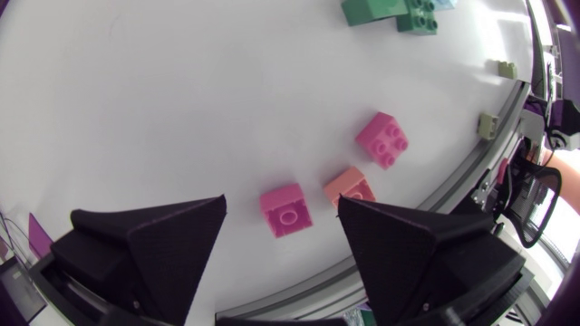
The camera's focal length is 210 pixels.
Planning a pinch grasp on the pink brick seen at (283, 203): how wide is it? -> 0.031 m
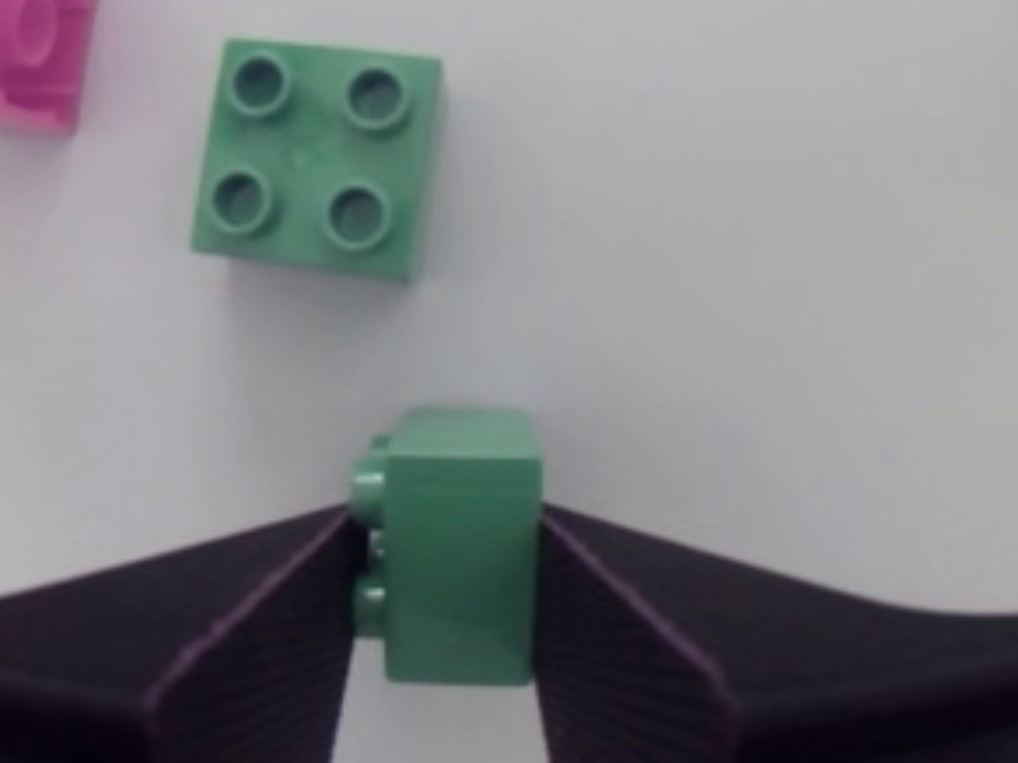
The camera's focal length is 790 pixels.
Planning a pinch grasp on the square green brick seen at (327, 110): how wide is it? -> 0.031 m
